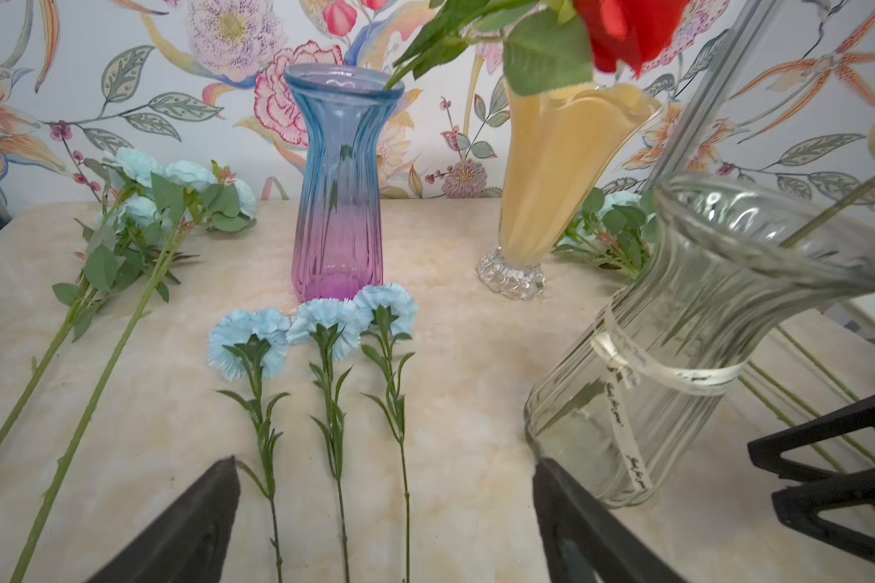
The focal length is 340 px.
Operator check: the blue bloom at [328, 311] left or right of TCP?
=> Left, no doubt.
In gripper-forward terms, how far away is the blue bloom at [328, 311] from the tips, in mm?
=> About 209 mm along the axis.
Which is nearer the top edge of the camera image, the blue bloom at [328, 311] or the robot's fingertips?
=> The blue bloom at [328, 311] is closer to the top edge than the robot's fingertips.
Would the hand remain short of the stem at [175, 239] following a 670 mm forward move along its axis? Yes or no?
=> no
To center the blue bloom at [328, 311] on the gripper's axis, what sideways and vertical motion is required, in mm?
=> Aligning the claw with the blue bloom at [328, 311] in the end effector's frame takes 53 mm left and 74 mm down.
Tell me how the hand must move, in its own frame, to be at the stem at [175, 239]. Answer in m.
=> The TCP reaches the stem at [175, 239] after a tool-frame translation of 0.237 m left, 0.042 m down and 0.304 m forward.
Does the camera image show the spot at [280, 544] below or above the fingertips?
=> The spot at [280, 544] appears below the fingertips in the camera image.
